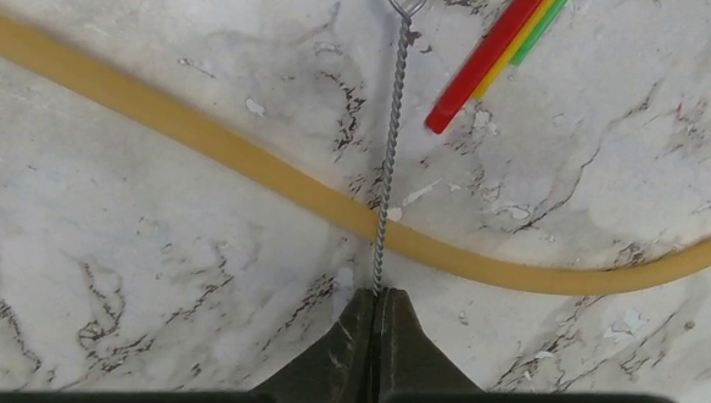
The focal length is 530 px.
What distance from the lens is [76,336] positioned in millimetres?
146

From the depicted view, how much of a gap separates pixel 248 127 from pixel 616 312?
5.05 inches

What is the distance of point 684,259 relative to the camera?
0.513ft

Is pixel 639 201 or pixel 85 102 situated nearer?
pixel 85 102

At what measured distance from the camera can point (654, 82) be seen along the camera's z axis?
0.431ft

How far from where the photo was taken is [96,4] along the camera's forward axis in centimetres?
11.3

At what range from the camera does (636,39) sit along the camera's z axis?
12.6 centimetres

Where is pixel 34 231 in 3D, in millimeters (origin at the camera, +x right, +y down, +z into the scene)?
(-76, 7, 132)

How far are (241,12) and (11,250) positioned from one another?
0.080 m

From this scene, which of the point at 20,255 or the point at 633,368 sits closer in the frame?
the point at 20,255

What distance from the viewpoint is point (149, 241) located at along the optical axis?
0.136 m

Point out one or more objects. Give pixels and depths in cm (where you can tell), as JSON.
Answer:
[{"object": "wire brush", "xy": [395, 118]}, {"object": "amber rubber tube", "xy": [253, 156], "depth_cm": 12.8}]

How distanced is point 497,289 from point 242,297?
74 mm

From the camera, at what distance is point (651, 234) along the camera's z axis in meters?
0.152

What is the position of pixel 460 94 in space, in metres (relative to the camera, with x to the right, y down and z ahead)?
(0.025, -0.026, 0.126)

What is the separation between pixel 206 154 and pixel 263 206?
19 millimetres

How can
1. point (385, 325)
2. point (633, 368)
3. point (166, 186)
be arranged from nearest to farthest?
point (385, 325)
point (166, 186)
point (633, 368)

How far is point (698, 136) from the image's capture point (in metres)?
0.140
